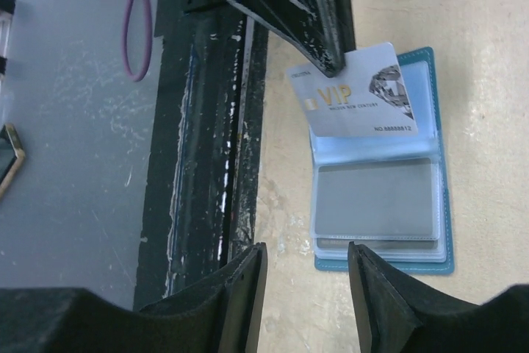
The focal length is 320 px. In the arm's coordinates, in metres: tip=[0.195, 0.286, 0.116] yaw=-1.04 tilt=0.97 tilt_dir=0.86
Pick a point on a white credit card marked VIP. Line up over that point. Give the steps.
White credit card marked VIP: at (355, 103)
Where the gripper would land: (369, 247)
Error right in the picture ~ 0.013 m (as if seen from straight overhead; perspective puts the point's pixel left of the landing spot)
Error up in the picture ~ 0.087 m
Picture right, in the arm's axes = (cos(yaw), sin(yaw)) = (cos(-1.04), sin(-1.04)) = (0.506, -0.862)
Picture up, in the arm's axes = (-sin(yaw), cos(yaw)) = (0.862, 0.506)
Move = error right * picture right + error up * picture up = 0.013 * (0.506, -0.862) + 0.087 * (0.862, 0.506) = (0.082, 0.033) m
New position = tip + move = (0.195, 0.286) + (0.082, 0.033) = (0.277, 0.319) m
Length of the move = sqrt(0.082**2 + 0.033**2) = 0.088 m
Already lined up (within 0.02 m)? 0.088 >= 0.02, so no
